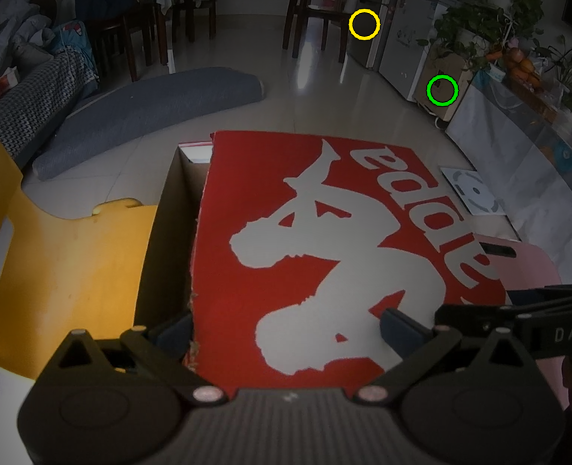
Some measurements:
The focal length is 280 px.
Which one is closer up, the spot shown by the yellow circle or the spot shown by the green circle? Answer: spot shown by the green circle
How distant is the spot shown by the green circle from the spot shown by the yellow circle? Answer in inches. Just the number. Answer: 43.0
